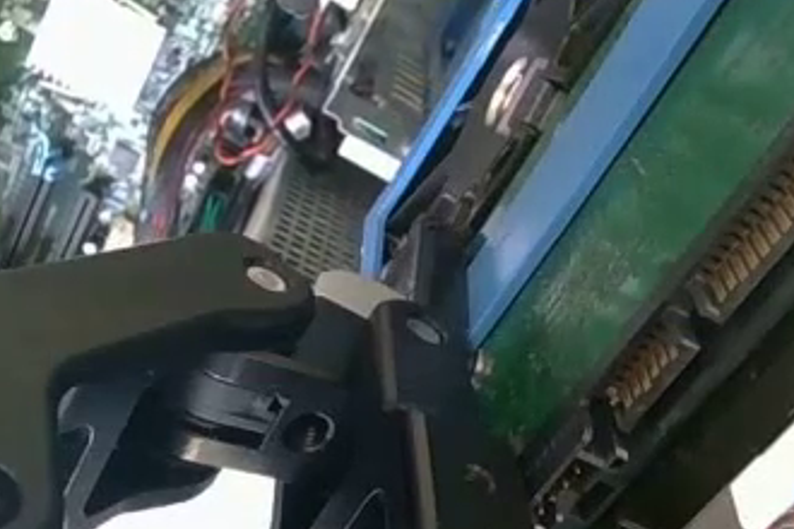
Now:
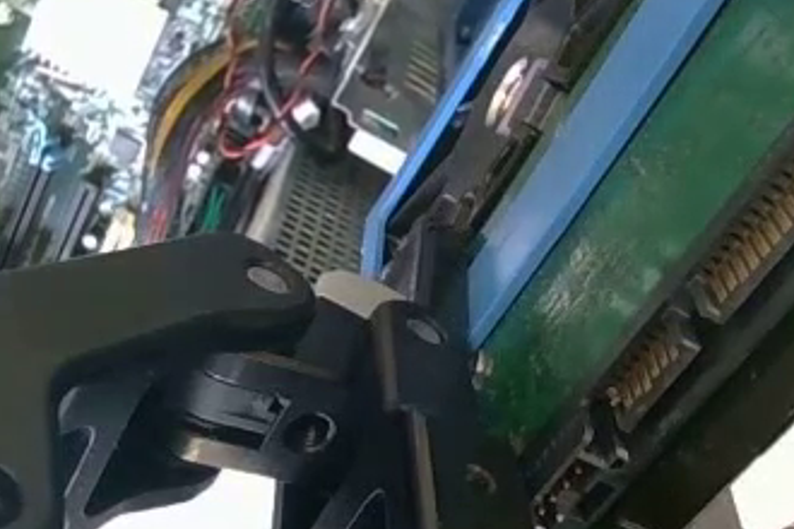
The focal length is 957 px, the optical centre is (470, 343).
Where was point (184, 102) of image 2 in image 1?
[181, 113]
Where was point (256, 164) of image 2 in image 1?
[249, 174]
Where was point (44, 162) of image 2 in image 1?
[46, 172]
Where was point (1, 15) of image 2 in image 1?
[6, 33]
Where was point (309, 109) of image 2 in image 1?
[300, 120]
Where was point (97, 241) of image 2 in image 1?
[96, 248]
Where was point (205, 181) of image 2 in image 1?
[201, 190]
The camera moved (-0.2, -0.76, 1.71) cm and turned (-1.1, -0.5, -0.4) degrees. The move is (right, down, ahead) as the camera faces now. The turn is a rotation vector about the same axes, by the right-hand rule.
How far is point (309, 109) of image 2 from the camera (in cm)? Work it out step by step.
Same point in image 1: (300, 120)
Lens distortion: small
With the camera's turn undone = (300, 120) rotated by (1.1, 0.5, 0.4) degrees = (309, 100)
Parallax in y = 100 - 109 = -9 px, too small to triangulate
Depth ≈ 34.5 cm
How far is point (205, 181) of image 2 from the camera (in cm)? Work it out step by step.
Same point in image 1: (201, 190)
Lens distortion: small
With the camera's turn undone = (201, 190) rotated by (1.1, 0.5, 0.4) degrees = (210, 170)
Parallax in y = 170 - 181 = -11 px
Pixels from centre = 170 - 343 = -173 px
Depth = (focal length * move down - pixels from centre * move ahead) / parallax = (957 * (-0.76) - (-173) * 1.71) / (-11) = (-727.32 - (-295.83)) / (-11) = -431.49 / (-11) = 39.2 cm
